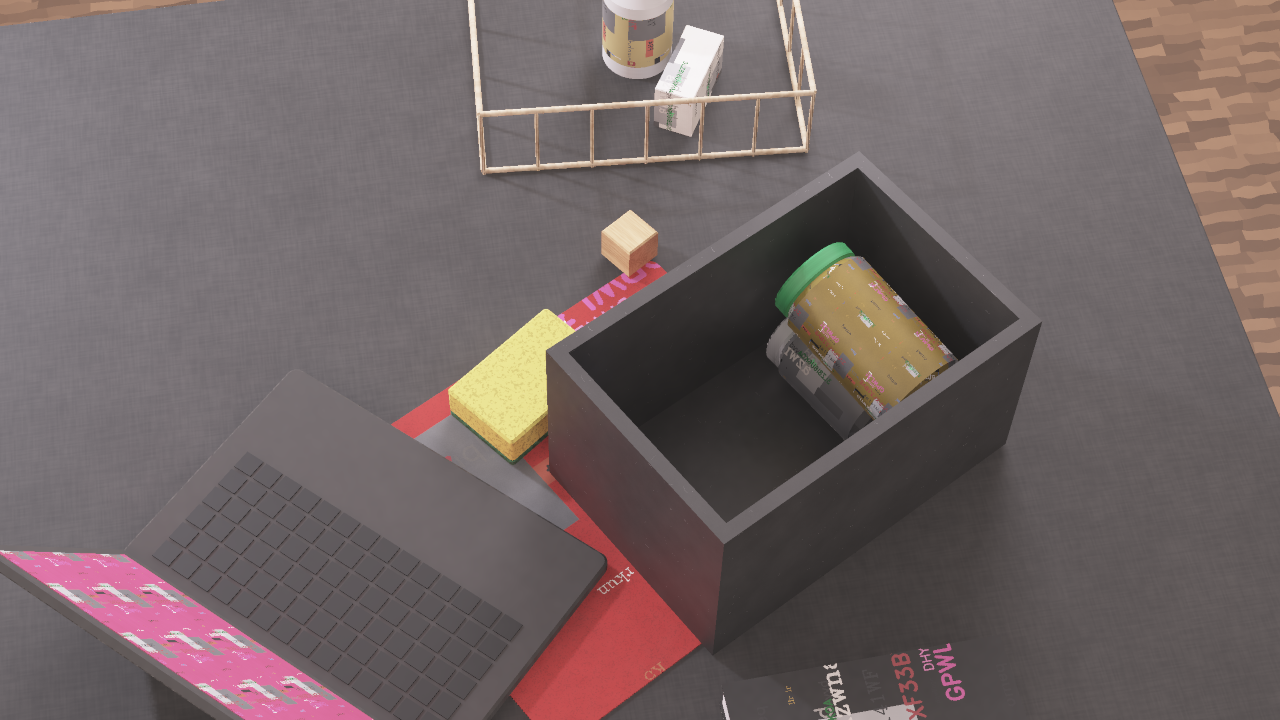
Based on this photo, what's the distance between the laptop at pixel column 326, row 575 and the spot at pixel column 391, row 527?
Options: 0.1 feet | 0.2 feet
0.2 feet
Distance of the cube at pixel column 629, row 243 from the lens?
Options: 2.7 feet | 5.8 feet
5.8 feet
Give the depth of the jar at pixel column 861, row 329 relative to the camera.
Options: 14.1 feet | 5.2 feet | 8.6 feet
5.2 feet
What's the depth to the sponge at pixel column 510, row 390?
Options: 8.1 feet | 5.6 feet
5.6 feet
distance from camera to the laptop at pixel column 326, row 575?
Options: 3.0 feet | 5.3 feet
5.3 feet
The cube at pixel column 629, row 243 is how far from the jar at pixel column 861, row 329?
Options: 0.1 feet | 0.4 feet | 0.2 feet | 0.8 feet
0.8 feet
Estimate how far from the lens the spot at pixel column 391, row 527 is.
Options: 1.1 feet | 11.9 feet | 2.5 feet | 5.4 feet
5.4 feet
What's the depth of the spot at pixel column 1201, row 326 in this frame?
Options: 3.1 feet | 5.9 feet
5.9 feet
